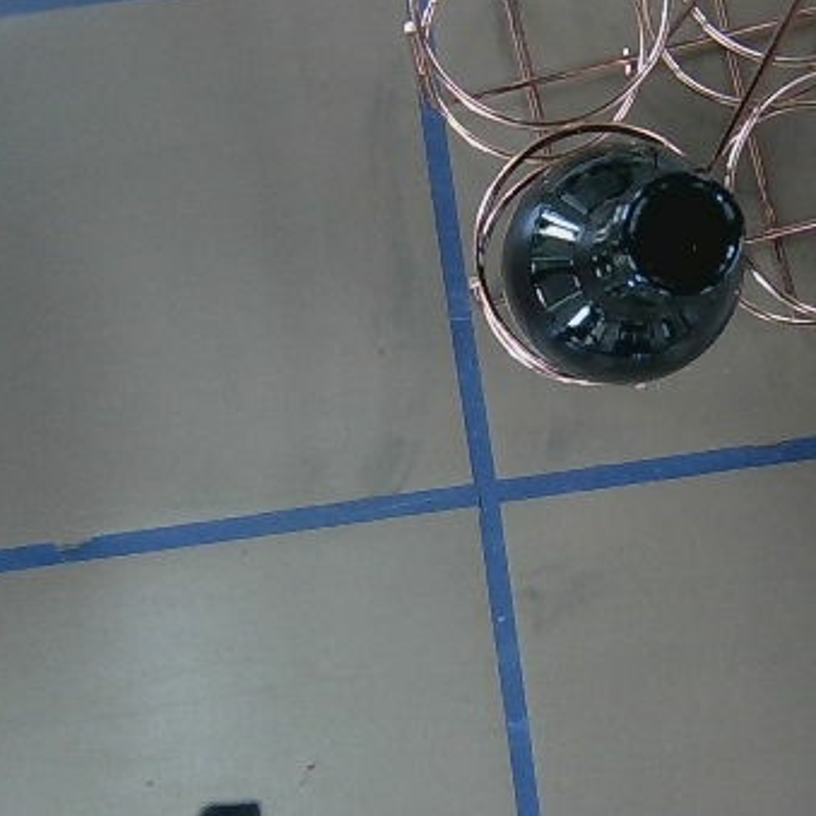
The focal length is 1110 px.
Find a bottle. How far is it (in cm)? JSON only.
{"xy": [622, 249], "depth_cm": 23.5}
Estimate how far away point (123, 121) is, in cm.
48.3
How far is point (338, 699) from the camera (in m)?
0.49
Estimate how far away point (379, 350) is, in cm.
48.7
